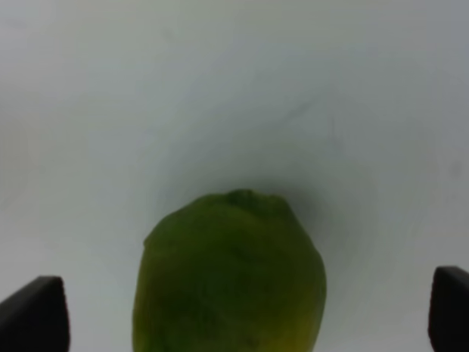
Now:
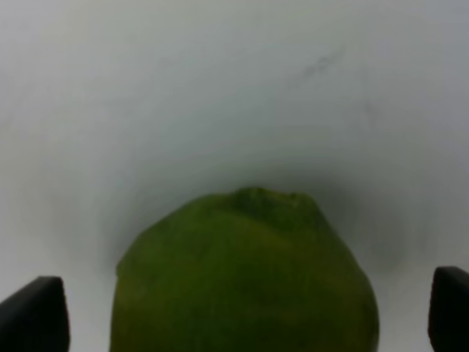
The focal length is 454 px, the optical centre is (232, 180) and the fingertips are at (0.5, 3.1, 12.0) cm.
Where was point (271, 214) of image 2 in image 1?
[255, 207]
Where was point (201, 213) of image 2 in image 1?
[204, 207]
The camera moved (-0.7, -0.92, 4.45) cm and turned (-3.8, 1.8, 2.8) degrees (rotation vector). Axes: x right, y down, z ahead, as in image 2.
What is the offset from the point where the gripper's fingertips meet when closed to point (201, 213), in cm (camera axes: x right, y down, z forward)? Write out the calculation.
In image 1: (204, 207)
Lens distortion: small
Without the rotation = (204, 207) rotated by (3.8, -1.8, -2.8) degrees = (190, 179)
Parallax in y = 179 - 213 = -34 px
Pixels from centre = 179 - 180 = -1 px
Depth = (focal length * move down - pixels from centre * move ahead) / parallax = (454 * (-0.92) - (-1) * 4.45) / (-34) = (-417.68 - (-4.45)) / (-34) = -413.23 / (-34) = 12.2 cm
Right of the camera = (x - centre x) * depth / focal length = (201 - 232) * 12.2 / 454 = -0.8 cm
Down from the camera = (y - centre y) * depth / focal length = (213 - 180) * 12.2 / 454 = 0.9 cm
Offset = (right, down, depth) - fingertips = (-0.8, 0.9, 12.2) - (0.5, 3.1, 12.0) = (-1.3, -2.2, 0.2) cm
Between the fingers? no
